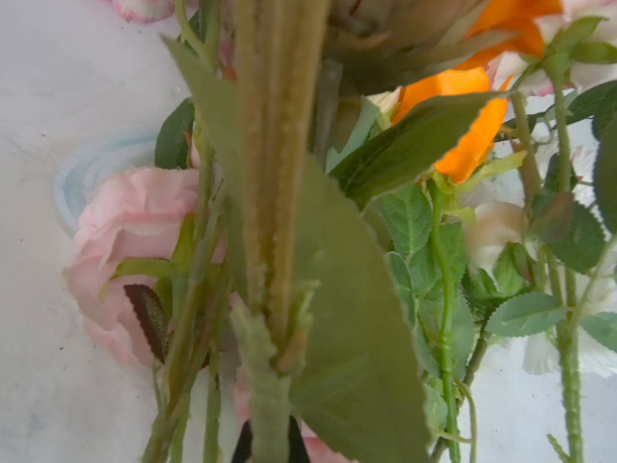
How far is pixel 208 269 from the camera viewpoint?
10.3cm

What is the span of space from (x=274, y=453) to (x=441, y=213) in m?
0.151

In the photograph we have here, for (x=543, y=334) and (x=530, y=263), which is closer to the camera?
(x=530, y=263)

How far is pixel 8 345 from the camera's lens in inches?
4.25

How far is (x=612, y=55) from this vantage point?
18.1cm

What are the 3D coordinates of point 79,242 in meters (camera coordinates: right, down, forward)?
(-0.073, 0.003, 0.100)

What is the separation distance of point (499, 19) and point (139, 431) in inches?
6.68

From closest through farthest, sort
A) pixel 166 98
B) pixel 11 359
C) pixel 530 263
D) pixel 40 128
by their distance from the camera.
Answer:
1. pixel 11 359
2. pixel 40 128
3. pixel 166 98
4. pixel 530 263

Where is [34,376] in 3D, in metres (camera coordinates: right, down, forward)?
(-0.100, 0.049, 0.110)

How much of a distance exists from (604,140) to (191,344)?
0.580ft

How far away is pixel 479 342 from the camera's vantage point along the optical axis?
18.7 cm

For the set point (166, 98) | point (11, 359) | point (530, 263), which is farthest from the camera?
point (530, 263)

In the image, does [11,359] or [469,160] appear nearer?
[11,359]

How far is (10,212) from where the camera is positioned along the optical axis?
4.62 inches

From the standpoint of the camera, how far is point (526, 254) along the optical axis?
0.602 ft

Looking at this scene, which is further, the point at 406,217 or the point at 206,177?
the point at 406,217

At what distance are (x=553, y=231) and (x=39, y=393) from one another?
225 mm

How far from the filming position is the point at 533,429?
0.750 feet

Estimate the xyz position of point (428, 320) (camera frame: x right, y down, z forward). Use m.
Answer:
(0.057, 0.041, 0.169)

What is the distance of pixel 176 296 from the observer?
100 millimetres

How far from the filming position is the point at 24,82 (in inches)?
5.13
